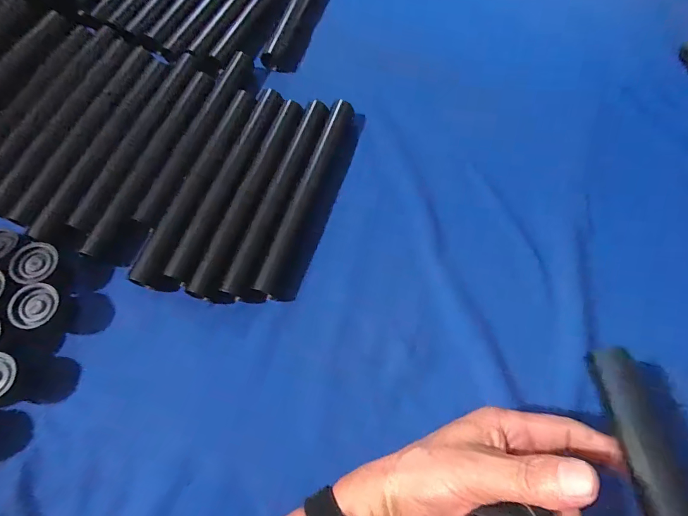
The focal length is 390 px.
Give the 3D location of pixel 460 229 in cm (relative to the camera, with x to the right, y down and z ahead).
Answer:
(11.2, -2.7, 37.6)

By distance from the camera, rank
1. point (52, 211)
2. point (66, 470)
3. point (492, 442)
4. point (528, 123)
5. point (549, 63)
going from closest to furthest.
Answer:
point (492, 442) < point (66, 470) < point (52, 211) < point (528, 123) < point (549, 63)

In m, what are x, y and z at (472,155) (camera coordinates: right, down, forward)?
(0.137, -0.109, 0.414)

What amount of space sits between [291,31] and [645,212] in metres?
0.44

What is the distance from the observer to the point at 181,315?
1.076ft

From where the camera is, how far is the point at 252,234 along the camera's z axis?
0.35 m

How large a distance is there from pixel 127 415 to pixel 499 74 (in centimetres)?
53.3

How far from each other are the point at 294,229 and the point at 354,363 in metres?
0.13

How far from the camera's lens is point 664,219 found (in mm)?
388

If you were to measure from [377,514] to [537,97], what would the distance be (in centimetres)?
46.2

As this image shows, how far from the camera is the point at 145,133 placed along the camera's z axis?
38.8 centimetres

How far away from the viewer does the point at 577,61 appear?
0.50m

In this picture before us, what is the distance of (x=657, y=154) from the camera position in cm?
42.0

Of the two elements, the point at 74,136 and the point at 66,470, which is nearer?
the point at 66,470

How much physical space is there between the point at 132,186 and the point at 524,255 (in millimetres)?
374

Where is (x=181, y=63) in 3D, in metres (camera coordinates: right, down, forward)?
(-0.176, -0.210, 0.420)

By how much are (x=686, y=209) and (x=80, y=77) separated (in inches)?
25.17

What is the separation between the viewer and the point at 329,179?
1.261ft

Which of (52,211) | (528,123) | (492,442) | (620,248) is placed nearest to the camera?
(492,442)

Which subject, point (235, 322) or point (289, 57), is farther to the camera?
point (289, 57)

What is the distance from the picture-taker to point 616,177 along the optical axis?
40.9 cm

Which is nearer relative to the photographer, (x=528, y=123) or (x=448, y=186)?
(x=448, y=186)

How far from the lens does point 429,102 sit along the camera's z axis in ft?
1.48
